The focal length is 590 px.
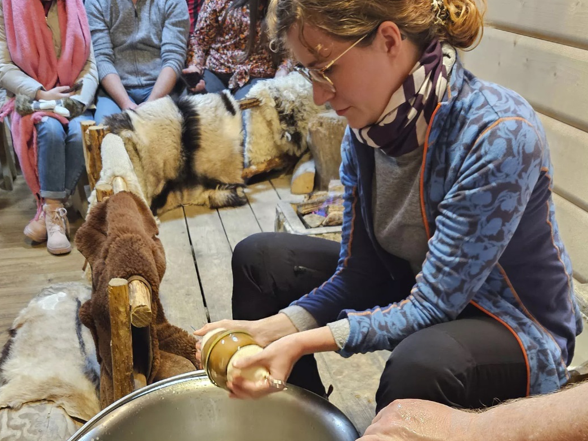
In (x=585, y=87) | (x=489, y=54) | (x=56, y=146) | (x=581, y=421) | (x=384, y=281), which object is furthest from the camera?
(x=56, y=146)

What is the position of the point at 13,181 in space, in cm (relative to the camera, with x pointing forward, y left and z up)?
(376, 179, 25)

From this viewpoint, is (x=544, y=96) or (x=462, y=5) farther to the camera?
(x=544, y=96)

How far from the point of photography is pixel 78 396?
5.39 feet

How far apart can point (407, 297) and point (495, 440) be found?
17.9 inches

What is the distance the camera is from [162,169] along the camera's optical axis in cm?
279

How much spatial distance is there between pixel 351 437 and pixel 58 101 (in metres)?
2.49

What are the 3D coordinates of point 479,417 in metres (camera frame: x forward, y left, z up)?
(0.70, -0.22, -0.23)

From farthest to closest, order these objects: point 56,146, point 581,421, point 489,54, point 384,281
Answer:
point 56,146 > point 489,54 > point 384,281 > point 581,421

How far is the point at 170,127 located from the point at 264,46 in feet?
2.98

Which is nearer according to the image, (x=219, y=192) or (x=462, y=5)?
(x=462, y=5)

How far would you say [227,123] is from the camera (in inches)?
116

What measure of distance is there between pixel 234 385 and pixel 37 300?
1370 millimetres

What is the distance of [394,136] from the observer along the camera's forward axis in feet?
3.45

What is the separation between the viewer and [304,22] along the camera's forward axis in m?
1.02

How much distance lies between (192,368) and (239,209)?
4.20 feet

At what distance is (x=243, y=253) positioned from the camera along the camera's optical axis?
1334 mm

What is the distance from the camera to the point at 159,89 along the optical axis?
3.14 m

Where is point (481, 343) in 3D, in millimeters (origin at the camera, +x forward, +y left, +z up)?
(994, -312, -205)

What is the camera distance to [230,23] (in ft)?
10.7

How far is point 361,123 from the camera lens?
109 cm

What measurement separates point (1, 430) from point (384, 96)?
1.22 meters

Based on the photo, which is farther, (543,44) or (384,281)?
(543,44)
